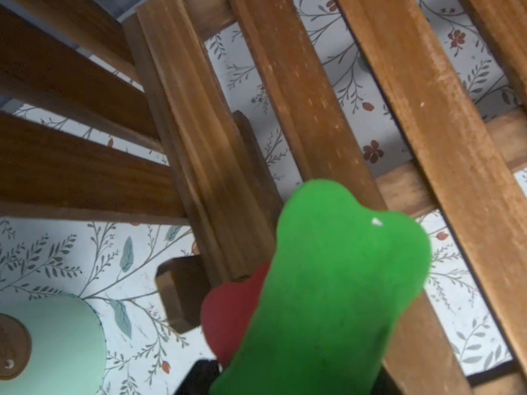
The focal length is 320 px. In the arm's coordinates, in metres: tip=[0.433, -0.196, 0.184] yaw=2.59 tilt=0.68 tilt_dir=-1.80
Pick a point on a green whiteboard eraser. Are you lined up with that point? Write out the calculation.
Green whiteboard eraser: at (315, 327)
Where the gripper would land if it went straight down: (282, 373)
Offset right in the image ≈ 0.014 m
Offset up in the image ≈ 0.018 m
Image right, in the arm's axes = (cos(yaw), sin(yaw)) = (cos(2.59), sin(2.59)) = (-0.852, 0.524)
Image up, in the arm's axes = (-sin(yaw), cos(yaw)) = (-0.524, -0.852)
Move = offset right × image right + offset up × image up = 0.014 × (-0.852, 0.524) + 0.018 × (-0.524, -0.852) = (-0.021, -0.008) m
Goal = tip + move = (0.433, -0.196) + (-0.021, -0.008) = (0.412, -0.204) m
Distance to move = √((-0.021)² + (-0.008)²) = 0.022 m
Lined up (within 0.02 m)? 0.022 ≥ 0.02, so no
